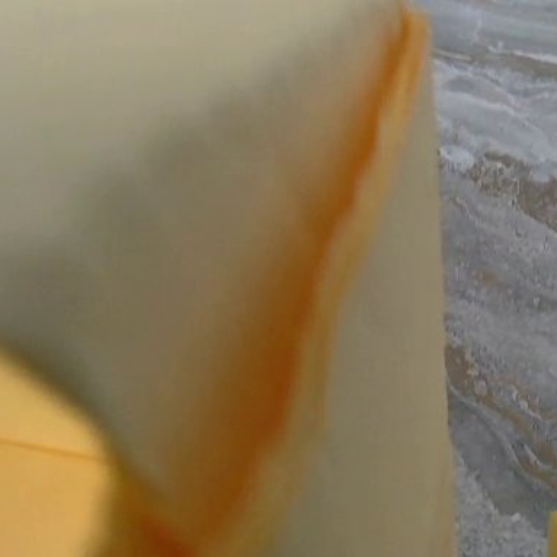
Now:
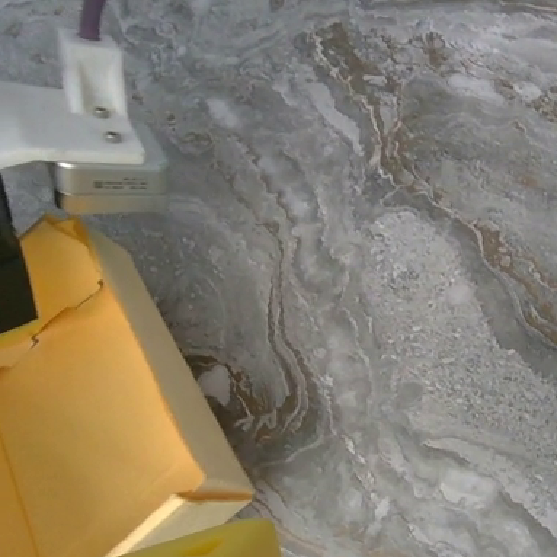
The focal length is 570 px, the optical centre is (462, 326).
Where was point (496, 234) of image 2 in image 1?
[460, 352]
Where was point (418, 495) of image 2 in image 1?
out of view
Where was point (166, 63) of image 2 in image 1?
out of view
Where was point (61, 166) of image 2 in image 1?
moved
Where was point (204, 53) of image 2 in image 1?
out of view
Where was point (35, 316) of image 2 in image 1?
out of view
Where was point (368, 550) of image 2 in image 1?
out of view
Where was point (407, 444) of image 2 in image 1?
out of view
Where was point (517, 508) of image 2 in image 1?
out of view
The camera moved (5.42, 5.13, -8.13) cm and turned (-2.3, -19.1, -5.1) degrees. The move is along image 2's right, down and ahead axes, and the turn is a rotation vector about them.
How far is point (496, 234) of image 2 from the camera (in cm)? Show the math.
Same point in image 1: (460, 352)
Lens distortion: small
With the camera's turn undone = (460, 352) rotated by (2.3, 19.1, 5.1) degrees = (655, 338)
Disparity in x = 655 - 496 = 159 px
Pixels from centre = 655 - 462 = 193 px
Depth = (focal length * move right - pixels from centre * move ahead) / disparity = (570 * 5.42 - 193 * (-8.13)) / 159 = (3089.4 - (-1569.09)) / 159 = 4658.49 / 159 = 29.3 cm
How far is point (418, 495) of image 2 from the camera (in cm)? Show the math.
Same point in image 1: out of view, so can't triangulate
Estimated depth ≈ 24.4 cm
